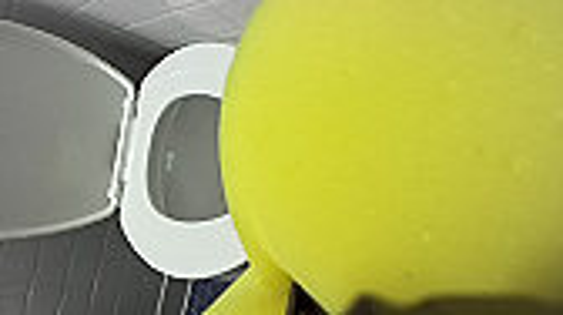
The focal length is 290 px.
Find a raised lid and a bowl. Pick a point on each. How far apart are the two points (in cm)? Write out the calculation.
Raised lid: at (58, 139), depth ≈ 54.8 cm
Bowl: at (189, 159), depth ≈ 57.9 cm
Difference across the image ≈ 24.1 cm
Depth difference = 57.9 − 54.8 = 3.1 cm
Total distance = √(difference across the image² + depth difference²) = √(24.1² + 3.1²) = 24.3 cm
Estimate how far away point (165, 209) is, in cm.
53.7
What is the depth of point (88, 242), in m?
0.83
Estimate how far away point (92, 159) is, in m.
0.58
